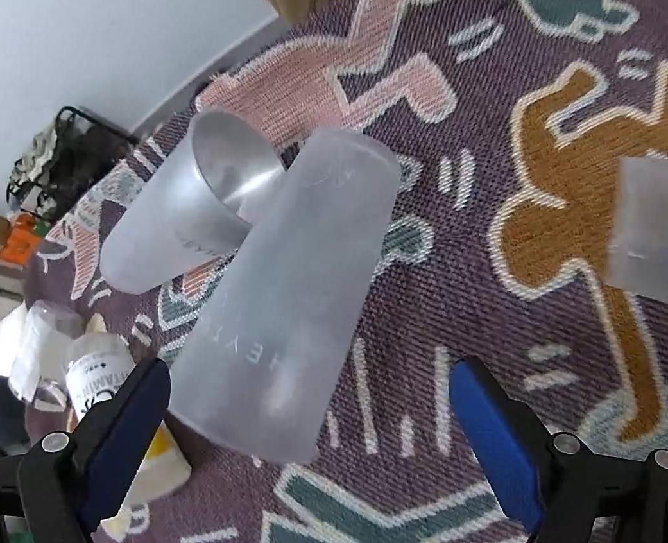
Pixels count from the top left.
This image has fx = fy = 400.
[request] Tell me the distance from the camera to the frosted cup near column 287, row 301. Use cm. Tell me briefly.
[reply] About 16.6cm from the camera.
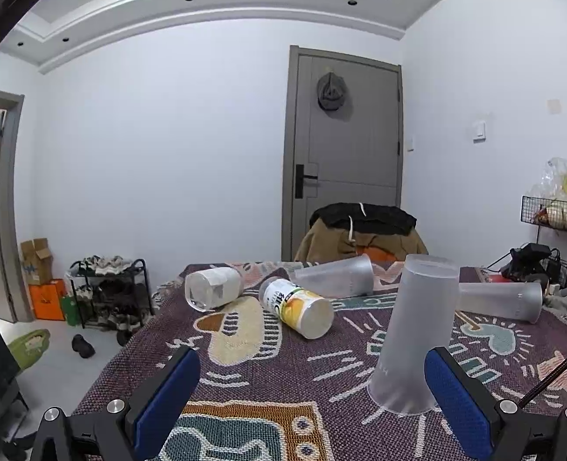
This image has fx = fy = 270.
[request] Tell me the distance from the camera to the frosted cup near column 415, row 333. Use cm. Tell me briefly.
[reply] About 20.2cm from the camera.
